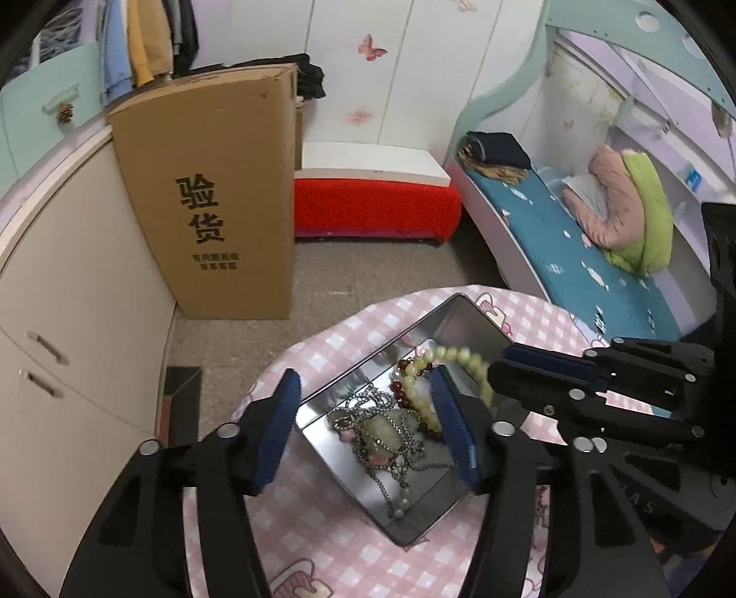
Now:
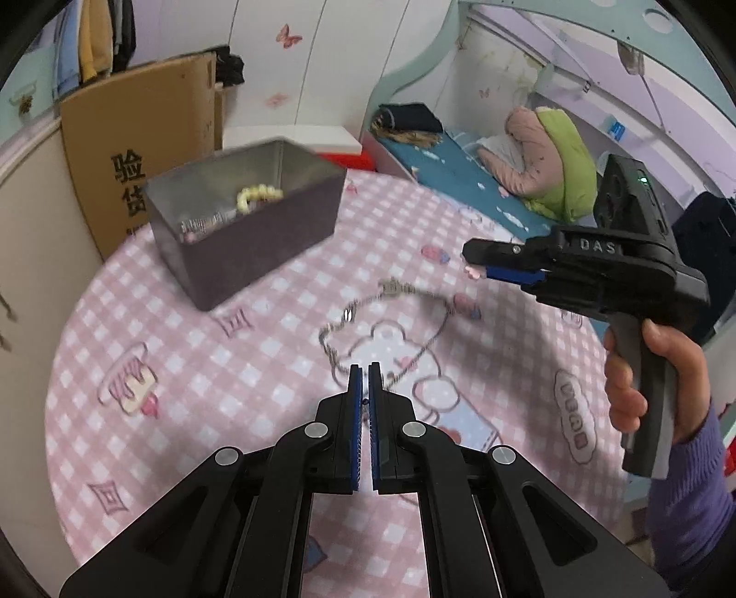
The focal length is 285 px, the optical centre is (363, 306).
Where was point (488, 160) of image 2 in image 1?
[573, 203]
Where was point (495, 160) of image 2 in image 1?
[580, 204]
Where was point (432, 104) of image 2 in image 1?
[518, 133]
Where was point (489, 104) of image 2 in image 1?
[572, 137]
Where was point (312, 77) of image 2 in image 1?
[397, 95]
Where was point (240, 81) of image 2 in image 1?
[321, 95]
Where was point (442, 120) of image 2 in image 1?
[529, 155]
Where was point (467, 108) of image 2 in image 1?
[551, 140]
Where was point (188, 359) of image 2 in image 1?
[365, 573]
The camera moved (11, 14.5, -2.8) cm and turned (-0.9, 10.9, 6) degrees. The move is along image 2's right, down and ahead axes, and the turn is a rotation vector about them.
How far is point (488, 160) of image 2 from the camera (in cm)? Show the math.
Match in image 1: (573, 203)
Lens distortion: too large to triangulate
Estimated depth ≈ 130.7 cm
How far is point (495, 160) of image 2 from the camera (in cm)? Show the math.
Match in image 1: (580, 204)
Lens distortion: too large to triangulate
Estimated depth ≈ 127.2 cm
